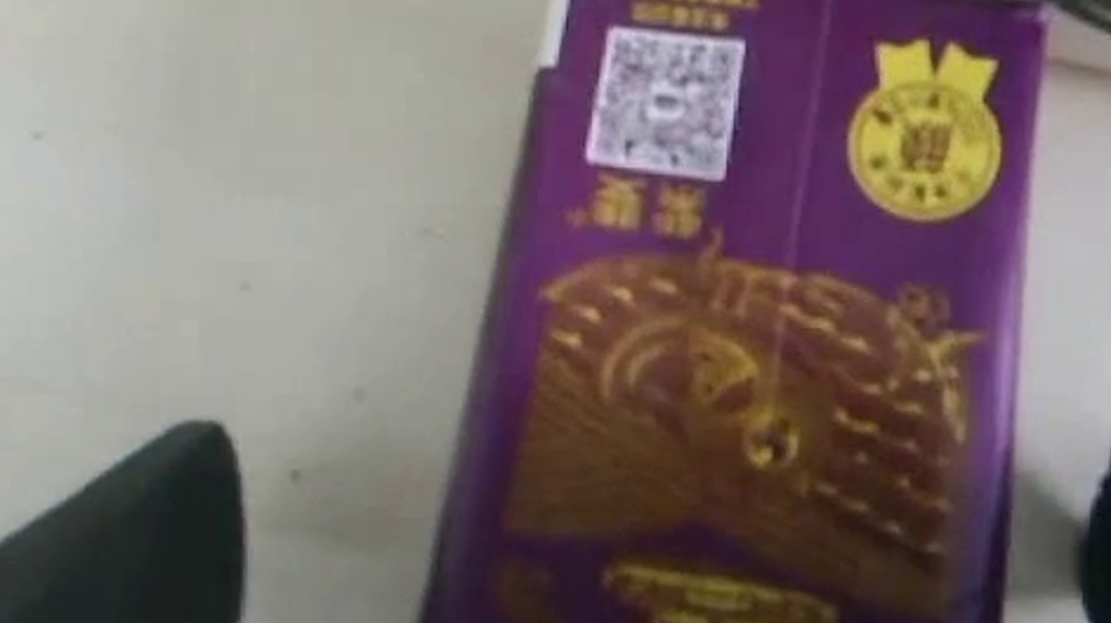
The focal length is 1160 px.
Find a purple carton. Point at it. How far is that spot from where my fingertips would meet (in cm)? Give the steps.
Where the fingertips would meet: at (679, 502), depth ≈ 12.0 cm
Purple carton: at (718, 591), depth ≈ 10.0 cm
Ahead = object depth - fingertip depth = 10.0 - 12.0 = -2.0 cm
Right of the fingertips ≈ 0.3 cm
Down from the fingertips ≈ 0.2 cm
Total distance = √(ahead² + right² + down²) = √((-2.0)² + 0.3² + 0.2²) = 2.0 cm
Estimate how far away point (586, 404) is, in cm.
10.5
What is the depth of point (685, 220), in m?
0.108
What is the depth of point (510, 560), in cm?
10.2
